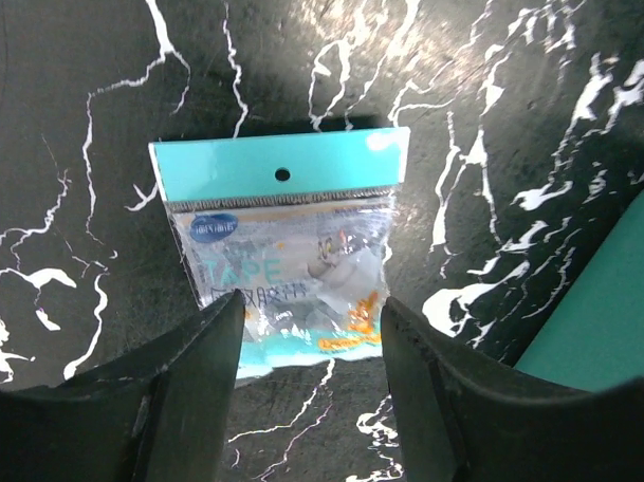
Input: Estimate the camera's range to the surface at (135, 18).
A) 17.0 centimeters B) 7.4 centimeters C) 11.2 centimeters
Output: C)
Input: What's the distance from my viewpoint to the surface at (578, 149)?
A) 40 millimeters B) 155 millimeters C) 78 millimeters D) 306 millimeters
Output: B)
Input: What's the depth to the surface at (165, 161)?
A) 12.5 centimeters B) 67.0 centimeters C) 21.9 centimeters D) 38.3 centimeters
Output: A)
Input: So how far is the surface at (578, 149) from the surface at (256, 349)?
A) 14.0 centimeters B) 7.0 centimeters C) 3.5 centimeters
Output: A)
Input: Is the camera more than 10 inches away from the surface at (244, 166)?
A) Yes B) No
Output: B)
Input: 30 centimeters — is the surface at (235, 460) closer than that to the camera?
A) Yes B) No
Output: A)
